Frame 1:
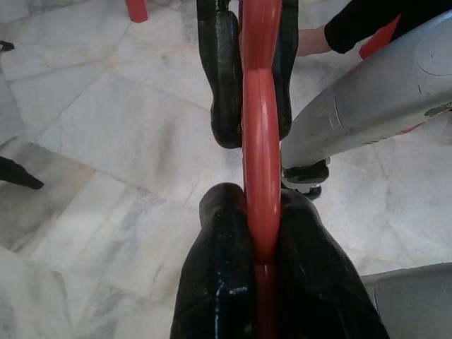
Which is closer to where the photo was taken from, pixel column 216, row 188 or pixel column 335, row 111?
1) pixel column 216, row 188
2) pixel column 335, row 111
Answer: 1) pixel column 216, row 188
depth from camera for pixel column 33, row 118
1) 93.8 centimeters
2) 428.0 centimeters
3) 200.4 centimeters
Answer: 1) 93.8 centimeters
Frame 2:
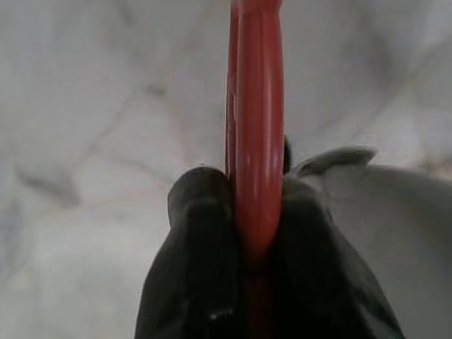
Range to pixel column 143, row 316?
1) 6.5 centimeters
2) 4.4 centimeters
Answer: 1) 6.5 centimeters
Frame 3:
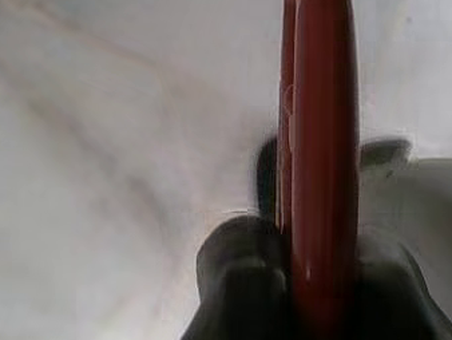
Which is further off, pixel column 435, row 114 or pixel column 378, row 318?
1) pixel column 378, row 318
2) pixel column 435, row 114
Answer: 2) pixel column 435, row 114
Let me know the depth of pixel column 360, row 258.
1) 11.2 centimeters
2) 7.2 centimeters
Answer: 2) 7.2 centimeters
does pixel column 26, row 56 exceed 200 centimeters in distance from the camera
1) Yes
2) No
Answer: 2) No
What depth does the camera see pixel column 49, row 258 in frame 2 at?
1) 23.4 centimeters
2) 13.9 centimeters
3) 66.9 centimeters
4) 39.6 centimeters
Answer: 3) 66.9 centimeters
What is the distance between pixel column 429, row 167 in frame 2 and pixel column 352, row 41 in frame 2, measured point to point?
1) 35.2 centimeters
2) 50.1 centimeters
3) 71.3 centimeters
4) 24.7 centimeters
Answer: 4) 24.7 centimeters
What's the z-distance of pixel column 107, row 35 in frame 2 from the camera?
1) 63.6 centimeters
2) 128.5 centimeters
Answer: 1) 63.6 centimeters
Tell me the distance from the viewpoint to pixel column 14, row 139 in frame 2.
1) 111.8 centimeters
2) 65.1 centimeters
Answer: 2) 65.1 centimeters
